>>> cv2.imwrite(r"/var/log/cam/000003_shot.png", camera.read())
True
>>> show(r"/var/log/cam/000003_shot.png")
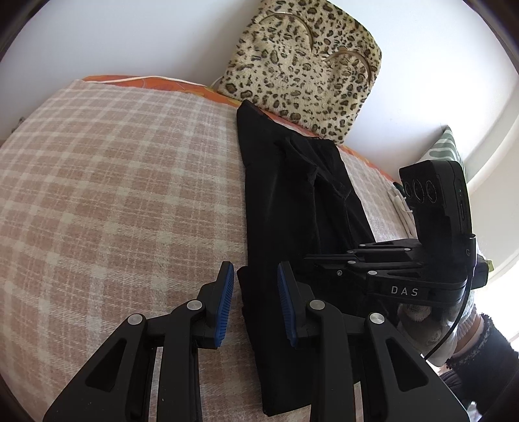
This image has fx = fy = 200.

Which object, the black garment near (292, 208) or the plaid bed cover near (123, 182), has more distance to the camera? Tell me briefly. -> The black garment, it's more distant.
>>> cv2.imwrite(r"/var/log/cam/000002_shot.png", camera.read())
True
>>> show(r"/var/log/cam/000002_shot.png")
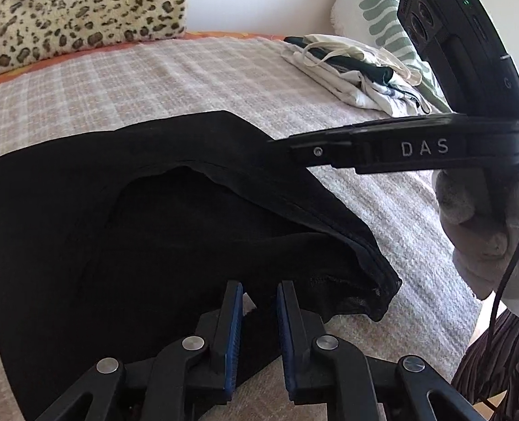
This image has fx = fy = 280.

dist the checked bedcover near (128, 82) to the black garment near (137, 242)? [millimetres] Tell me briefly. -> Close to 237 millimeters.
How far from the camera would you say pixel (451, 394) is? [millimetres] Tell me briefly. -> It's roughly 47 millimeters from the lens.
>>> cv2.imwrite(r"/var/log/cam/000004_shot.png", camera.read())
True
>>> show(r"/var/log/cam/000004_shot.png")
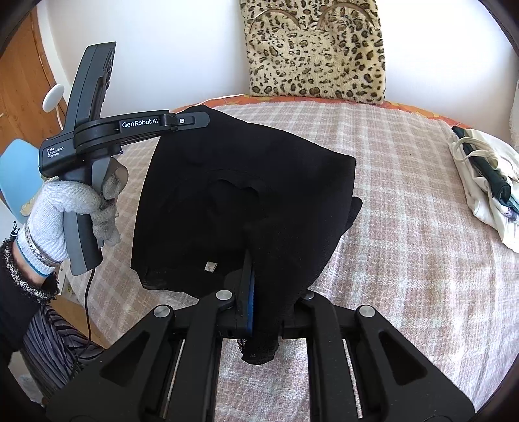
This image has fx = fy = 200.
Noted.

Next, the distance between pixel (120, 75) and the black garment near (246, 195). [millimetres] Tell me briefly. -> My estimate is 1050 millimeters.
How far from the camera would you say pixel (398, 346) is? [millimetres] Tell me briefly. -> That's 43 millimeters.
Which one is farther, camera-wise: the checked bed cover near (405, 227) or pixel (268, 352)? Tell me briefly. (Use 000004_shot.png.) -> The checked bed cover near (405, 227) lies farther out.
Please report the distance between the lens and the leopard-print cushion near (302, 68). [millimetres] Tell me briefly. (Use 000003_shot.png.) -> The camera is 360 millimeters from the leopard-print cushion near (302, 68).
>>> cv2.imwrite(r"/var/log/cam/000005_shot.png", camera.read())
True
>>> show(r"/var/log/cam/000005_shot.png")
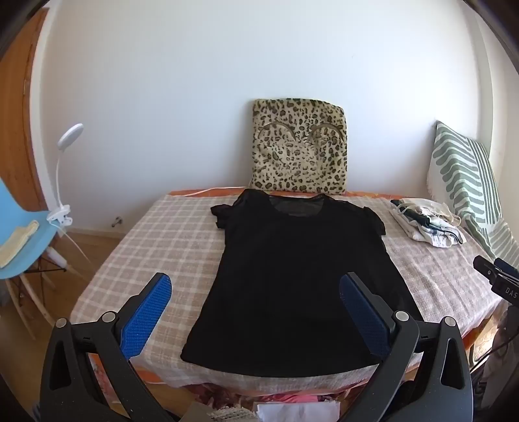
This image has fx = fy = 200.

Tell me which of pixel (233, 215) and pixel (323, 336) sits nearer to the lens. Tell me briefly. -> It's pixel (323, 336).
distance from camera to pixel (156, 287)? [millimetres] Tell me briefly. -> Estimated at 86 millimeters.
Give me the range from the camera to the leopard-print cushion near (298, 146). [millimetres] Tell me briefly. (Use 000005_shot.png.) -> Approximately 693 millimeters.
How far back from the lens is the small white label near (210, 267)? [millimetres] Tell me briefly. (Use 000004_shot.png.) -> 158 millimeters or so.
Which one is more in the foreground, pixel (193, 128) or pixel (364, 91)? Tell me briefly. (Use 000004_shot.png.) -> Pixel (193, 128), by the look of it.
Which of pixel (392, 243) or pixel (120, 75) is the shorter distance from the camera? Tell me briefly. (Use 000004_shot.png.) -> I'd say pixel (392, 243).
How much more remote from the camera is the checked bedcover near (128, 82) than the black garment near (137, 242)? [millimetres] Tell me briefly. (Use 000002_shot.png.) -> Just about 141 millimeters.
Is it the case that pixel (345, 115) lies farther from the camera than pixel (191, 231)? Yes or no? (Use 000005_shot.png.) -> Yes.
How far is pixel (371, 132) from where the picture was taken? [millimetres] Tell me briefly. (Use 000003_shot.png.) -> I'd say 585 millimeters.
